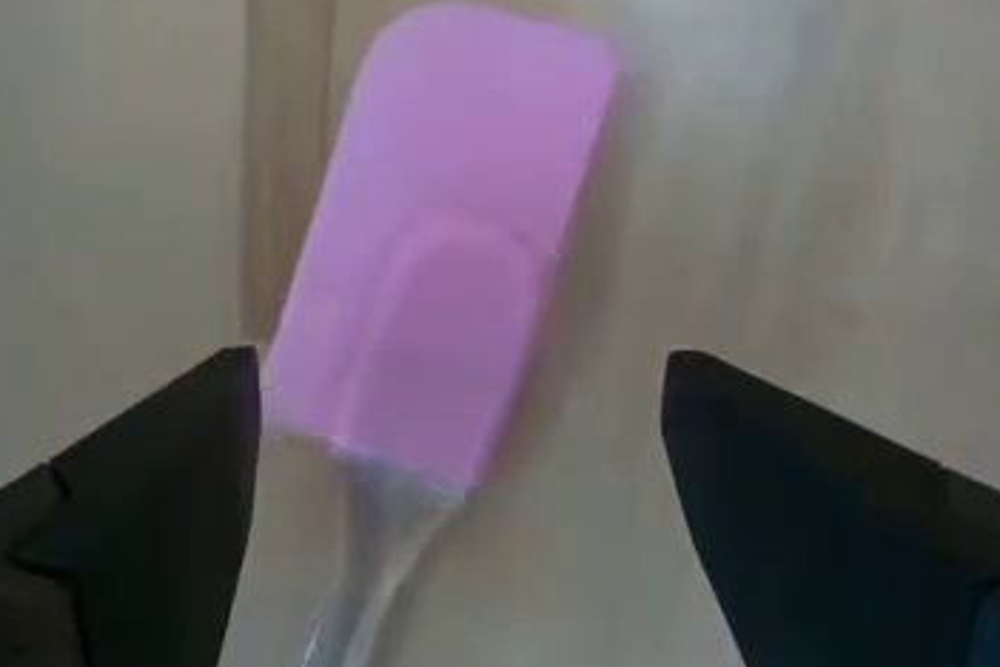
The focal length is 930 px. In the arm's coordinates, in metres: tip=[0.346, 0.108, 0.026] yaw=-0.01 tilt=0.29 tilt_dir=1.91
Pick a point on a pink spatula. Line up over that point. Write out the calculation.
Pink spatula: at (443, 235)
Going straight down, the gripper lands at: (467, 361)
Offset right in the picture ≈ -0.003 m
Offset up in the picture ≈ 0.017 m
Picture right, in the arm's axes = (cos(yaw), sin(yaw)) = (cos(-0.01), sin(-0.01)) = (1.000, -0.010)
Picture up, in the arm's axes = (-sin(yaw), cos(yaw)) = (0.010, 1.000)
Move = offset right * picture right + offset up * picture up = -0.003 * (1.000, -0.010) + 0.017 * (0.010, 1.000) = (-0.003, 0.017) m
Goal = tip + move = (0.346, 0.108) + (-0.003, 0.017) = (0.343, 0.125) m
Length of the move = sqrt((-0.003)^2 + 0.017^2) = 0.017 m
Lined up already (within 0.02 m)? 0.017 < 0.02, so yes
